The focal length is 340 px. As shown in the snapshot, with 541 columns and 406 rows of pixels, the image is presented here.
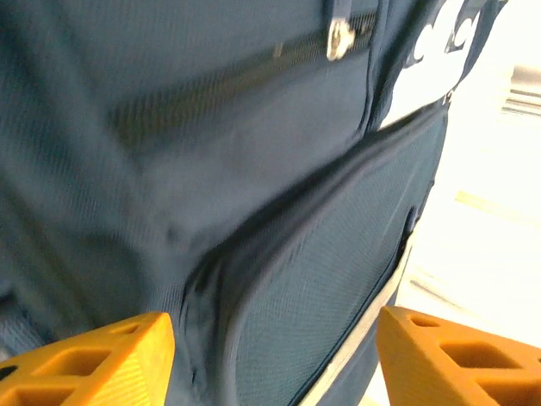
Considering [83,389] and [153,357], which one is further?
[153,357]

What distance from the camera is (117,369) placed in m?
0.064

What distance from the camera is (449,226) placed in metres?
0.760

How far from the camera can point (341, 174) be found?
0.516 ft

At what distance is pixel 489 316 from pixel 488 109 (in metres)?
0.418

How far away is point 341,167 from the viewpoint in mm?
159

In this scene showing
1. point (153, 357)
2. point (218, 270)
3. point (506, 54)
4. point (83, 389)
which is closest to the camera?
point (83, 389)

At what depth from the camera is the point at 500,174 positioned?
725 mm

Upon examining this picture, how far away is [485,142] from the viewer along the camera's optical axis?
2.459 feet

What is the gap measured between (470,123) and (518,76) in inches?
11.26

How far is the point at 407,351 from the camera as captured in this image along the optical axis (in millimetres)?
74

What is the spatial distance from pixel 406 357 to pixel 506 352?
1.9 centimetres

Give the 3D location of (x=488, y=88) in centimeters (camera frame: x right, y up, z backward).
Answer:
(38.6, 20.3, -59.0)

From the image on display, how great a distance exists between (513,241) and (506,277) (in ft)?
0.244

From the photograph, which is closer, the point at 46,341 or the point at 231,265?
the point at 46,341

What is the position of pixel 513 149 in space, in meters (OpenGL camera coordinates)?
(0.526, 0.115, -0.720)

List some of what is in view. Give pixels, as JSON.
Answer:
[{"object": "small metal slider", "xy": [338, 40]}]

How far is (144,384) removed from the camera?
0.248ft
